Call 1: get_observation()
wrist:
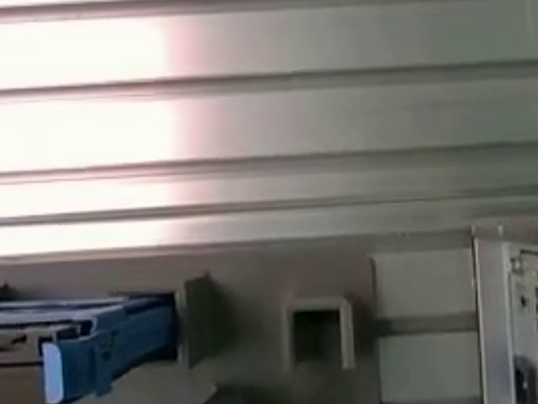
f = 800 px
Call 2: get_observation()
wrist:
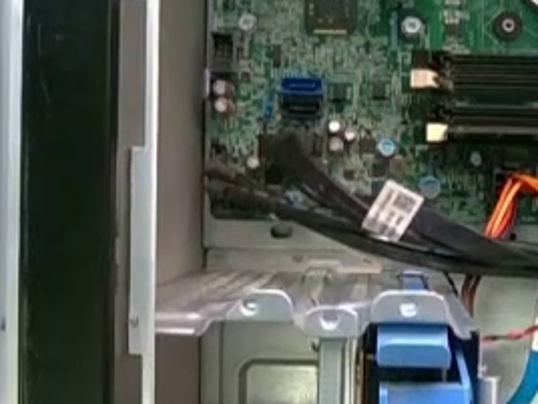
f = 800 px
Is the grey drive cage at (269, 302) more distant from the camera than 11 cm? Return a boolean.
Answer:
True
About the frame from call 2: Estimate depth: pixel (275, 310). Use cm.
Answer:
18.1 cm.
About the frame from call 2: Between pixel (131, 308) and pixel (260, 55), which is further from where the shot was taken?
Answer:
Pixel (260, 55).
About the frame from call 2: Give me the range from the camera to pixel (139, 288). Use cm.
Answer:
17.6 cm.
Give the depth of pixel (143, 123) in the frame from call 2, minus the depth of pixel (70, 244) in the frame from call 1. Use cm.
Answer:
-21.7 cm.
